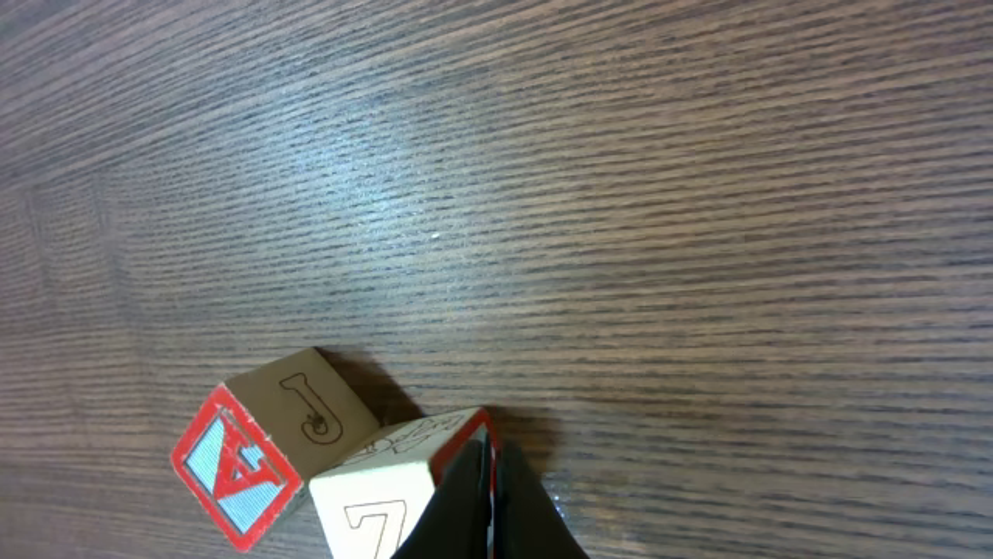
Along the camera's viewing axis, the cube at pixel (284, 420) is 4.3 inches out.
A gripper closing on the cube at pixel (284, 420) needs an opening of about 1.1 inches.
